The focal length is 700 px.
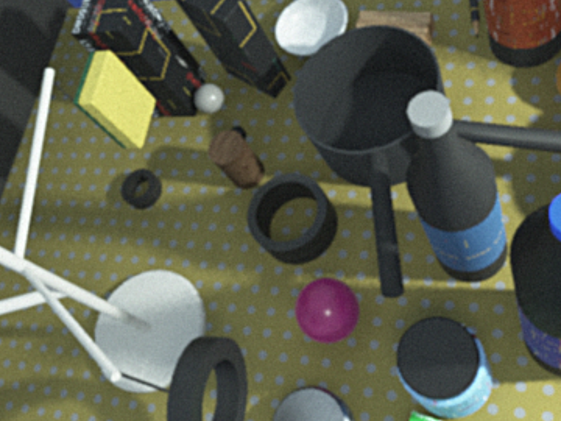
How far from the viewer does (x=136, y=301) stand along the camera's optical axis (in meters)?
0.87

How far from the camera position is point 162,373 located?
822mm

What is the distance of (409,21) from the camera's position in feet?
2.89

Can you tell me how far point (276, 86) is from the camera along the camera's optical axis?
3.049 feet

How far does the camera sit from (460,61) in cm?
86.7

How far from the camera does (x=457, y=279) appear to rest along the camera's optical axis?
760 mm

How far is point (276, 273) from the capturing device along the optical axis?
839 mm

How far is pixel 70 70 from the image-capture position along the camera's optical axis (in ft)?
3.62

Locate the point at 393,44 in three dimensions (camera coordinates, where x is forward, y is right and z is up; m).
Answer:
(0.835, 0.136, 0.199)

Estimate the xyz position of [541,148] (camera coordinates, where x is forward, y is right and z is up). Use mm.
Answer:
(685, 256, 60)

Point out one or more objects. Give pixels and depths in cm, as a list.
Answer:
- box [141,45]: 84.6 cm
- jar [444,367]: 63.1 cm
- ball [209,99]: 93.7 cm
